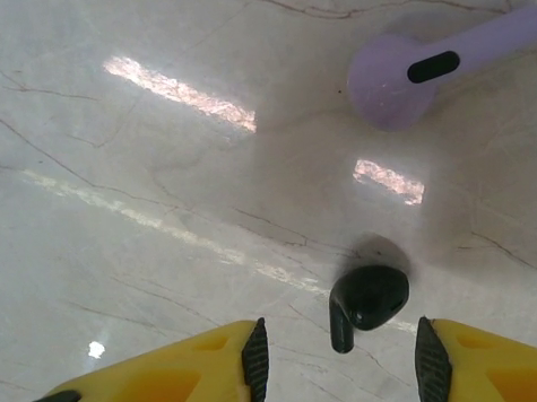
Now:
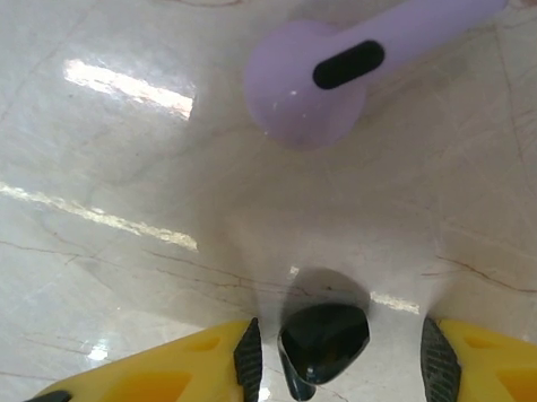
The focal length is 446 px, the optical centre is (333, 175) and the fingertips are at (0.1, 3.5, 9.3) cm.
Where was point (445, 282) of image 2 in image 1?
[476, 256]
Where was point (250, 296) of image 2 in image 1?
[311, 255]
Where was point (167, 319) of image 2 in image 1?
[237, 270]
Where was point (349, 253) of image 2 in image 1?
[400, 224]
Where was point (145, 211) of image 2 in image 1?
[240, 174]
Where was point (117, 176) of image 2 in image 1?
[224, 143]
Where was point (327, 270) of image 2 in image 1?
[379, 237]
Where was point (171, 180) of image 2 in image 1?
[267, 149]
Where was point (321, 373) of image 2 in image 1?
[366, 320]
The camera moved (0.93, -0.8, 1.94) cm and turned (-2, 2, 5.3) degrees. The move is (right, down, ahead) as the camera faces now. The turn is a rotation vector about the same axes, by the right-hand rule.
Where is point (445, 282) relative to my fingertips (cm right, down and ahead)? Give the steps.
Match in image 1: (476, 256)
Lens distortion: small
Without the rotation = (476, 256) rotated by (2, -2, -5.3) degrees = (464, 227)
Shift in y = 227 − 282 = -55 px
Pixels from centre = 227 − 175 = 52 px
Depth = (focal length × move down − pixels from centre × move ahead) ÷ shift = (446 × (-0.8) − 52 × 1.94) ÷ (-55) = (-356.8 − 100.88) ÷ (-55) = -457.68 ÷ (-55) = 8.3 cm
Right of the camera = (x − centre x) × depth ÷ focal length = (445 − 333) × 8.3 ÷ 446 = 2.1 cm
Down from the camera = (y − centre y) × depth ÷ focal length = (282 − 175) × 8.3 ÷ 446 = 2.0 cm
From the fingertips = (right, down, depth) − fingertips = (2.1, 2.0, 8.3) − (0.1, 3.5, 9.3) = (2.0, -1.5, -1.0) cm
Between the fingers? maybe
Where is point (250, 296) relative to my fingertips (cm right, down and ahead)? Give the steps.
Match in image 1: (311, 255)
Lens distortion: small
Without the rotation = (311, 255) rotated by (2, -2, -5.3) degrees = (302, 242)
Shift in y = 242 − 296 = -54 px
Pixels from centre = 242 − 175 = 67 px
Depth = (focal length × move down − pixels from centre × move ahead) ÷ shift = (446 × (-0.8) − 67 × 1.94) ÷ (-54) = (-356.8 − 129.98) ÷ (-54) = -486.78 ÷ (-54) = 9.0 cm
Right of the camera = (x − centre x) × depth ÷ focal length = (250 − 333) × 9.0 ÷ 446 = -1.7 cm
Down from the camera = (y − centre y) × depth ÷ focal length = (296 − 175) × 9.0 ÷ 446 = 2.4 cm
From the fingertips = (right, down, depth) − fingertips = (-1.7, 2.4, 9.0) − (0.1, 3.5, 9.3) = (-1.8, -1.1, -0.3) cm
Between the fingers? maybe
